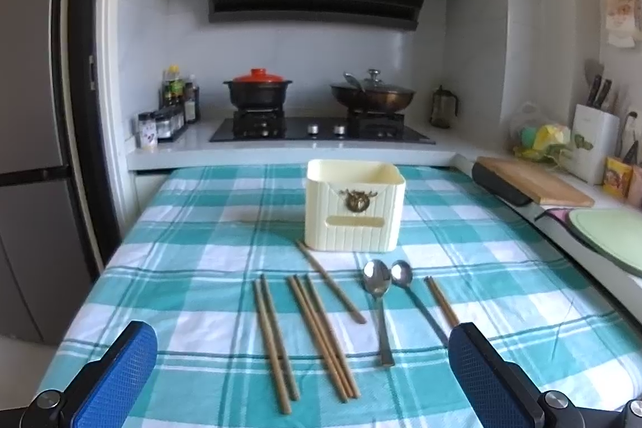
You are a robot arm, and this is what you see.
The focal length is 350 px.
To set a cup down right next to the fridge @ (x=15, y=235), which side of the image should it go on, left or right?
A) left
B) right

A

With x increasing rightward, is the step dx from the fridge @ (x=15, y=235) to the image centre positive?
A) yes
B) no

A

